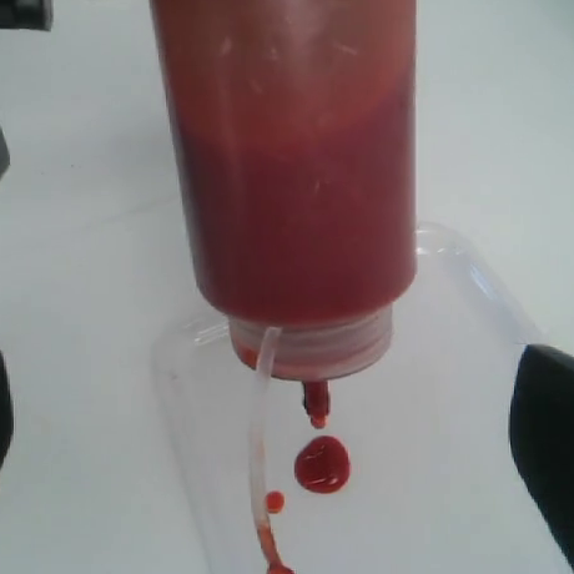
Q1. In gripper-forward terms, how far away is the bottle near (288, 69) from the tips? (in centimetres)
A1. 3.8

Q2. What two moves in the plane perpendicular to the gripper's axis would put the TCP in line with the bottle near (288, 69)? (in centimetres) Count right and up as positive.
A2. (0.7, 6.3)

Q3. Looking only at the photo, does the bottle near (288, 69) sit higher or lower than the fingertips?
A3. higher

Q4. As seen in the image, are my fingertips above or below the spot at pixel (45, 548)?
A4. above

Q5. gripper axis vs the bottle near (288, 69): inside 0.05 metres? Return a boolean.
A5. false

